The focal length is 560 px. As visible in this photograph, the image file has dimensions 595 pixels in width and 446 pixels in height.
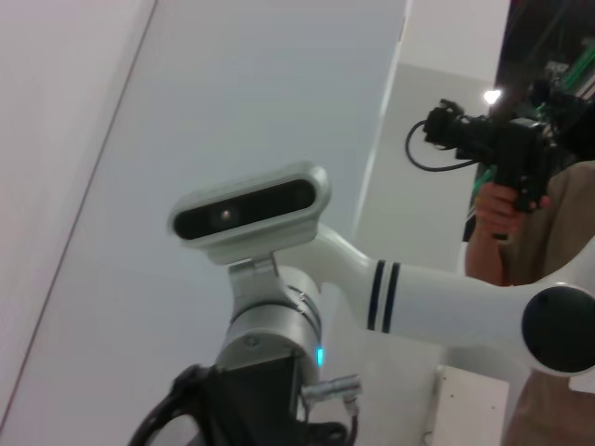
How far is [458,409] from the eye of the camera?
1.684 meters

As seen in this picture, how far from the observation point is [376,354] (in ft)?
5.635

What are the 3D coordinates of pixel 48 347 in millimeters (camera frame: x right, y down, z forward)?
(-340, 171, 801)

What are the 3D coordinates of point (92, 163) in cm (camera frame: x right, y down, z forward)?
(-29.7, -9.3, 85.1)

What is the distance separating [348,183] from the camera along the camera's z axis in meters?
0.842

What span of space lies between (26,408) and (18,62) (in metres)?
0.459

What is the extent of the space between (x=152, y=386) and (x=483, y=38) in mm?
1771

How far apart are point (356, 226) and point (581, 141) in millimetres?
646

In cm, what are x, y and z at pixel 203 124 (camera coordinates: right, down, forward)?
(-13.5, -15.6, 86.8)

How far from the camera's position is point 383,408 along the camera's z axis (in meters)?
1.696

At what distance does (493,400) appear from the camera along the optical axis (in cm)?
169.8

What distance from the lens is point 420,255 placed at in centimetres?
181.1

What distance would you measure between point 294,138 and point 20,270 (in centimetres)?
41.9

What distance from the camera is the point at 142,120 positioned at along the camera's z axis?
874 mm

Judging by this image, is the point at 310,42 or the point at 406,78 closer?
the point at 310,42

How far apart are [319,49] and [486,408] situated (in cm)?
126.3

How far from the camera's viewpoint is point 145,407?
2.544ft

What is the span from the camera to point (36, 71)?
669 mm

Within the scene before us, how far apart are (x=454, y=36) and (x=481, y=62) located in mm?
135

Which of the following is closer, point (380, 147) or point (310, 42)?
point (310, 42)

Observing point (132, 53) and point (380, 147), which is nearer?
point (132, 53)
